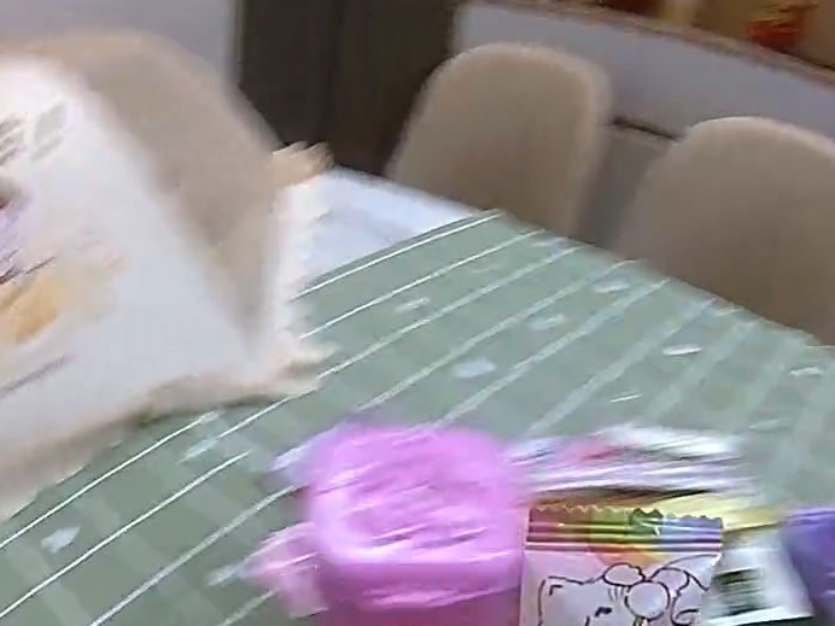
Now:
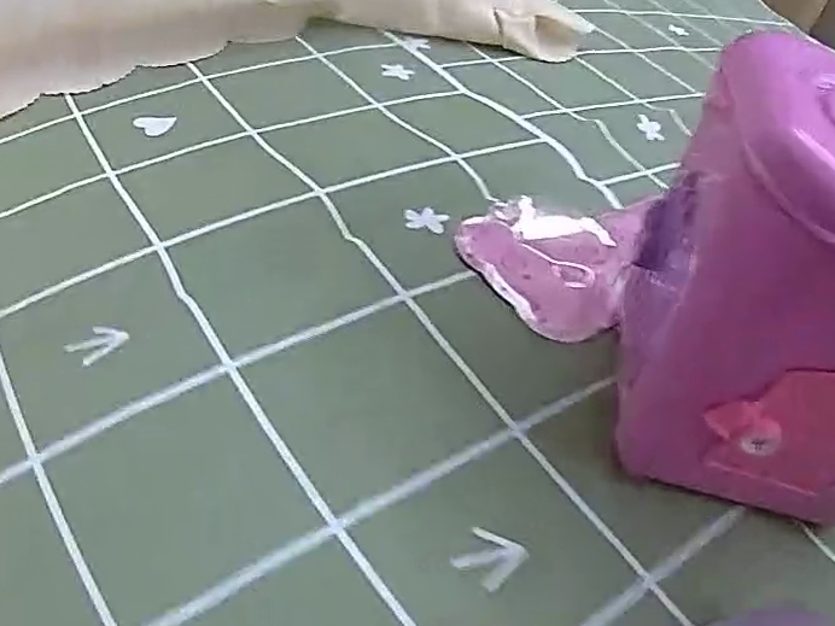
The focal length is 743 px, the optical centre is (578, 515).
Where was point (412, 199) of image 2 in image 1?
[223, 556]
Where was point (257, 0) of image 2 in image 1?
[98, 424]
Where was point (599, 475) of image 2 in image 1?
out of view
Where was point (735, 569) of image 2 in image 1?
out of view
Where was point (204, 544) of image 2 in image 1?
out of view
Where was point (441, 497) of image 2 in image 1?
out of view
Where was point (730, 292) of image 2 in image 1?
[341, 609]
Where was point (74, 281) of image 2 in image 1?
out of view
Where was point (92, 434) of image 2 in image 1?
out of view
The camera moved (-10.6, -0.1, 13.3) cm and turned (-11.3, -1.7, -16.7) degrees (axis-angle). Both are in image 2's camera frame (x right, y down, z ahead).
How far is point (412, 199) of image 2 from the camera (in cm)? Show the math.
Match in image 1: (223, 556)
Lens distortion: too large to triangulate
Depth: about 20.6 cm
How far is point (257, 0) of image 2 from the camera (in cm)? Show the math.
Match in image 1: (98, 424)
Lens distortion: too large to triangulate
Depth: about 21.9 cm
